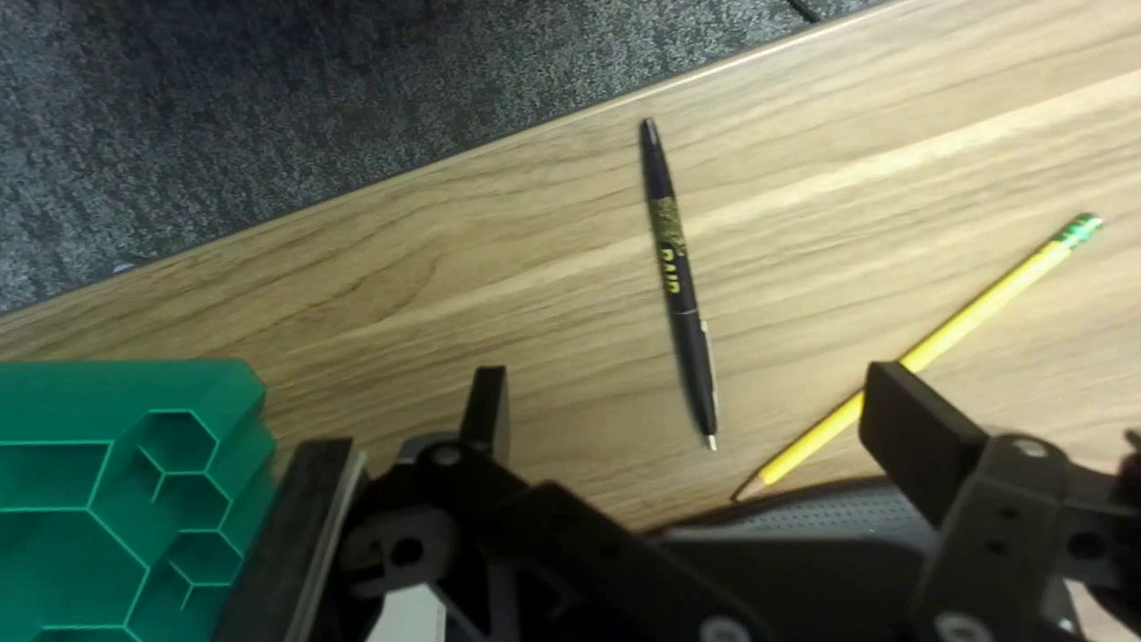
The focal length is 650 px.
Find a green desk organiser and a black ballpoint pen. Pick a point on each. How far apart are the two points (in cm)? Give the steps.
Green desk organiser: pixel (130, 401), depth ~ 23.4 cm
Black ballpoint pen: pixel (677, 283), depth ~ 24.5 cm
Difference across the image ~ 20.2 cm
Depth difference = 24.5 - 23.4 = 1.1 cm
Straight-line distance = sqrt(difference across the image**2 + depth difference**2) = sqrt(20.2**2 + 1.1**2) = 20.2 cm
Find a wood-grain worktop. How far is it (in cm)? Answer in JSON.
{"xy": [383, 303], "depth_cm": 25.8}
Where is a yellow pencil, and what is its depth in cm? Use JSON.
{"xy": [962, 319], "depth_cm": 25.2}
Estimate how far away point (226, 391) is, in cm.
24.9
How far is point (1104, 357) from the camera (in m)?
0.26
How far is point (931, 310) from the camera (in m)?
0.25
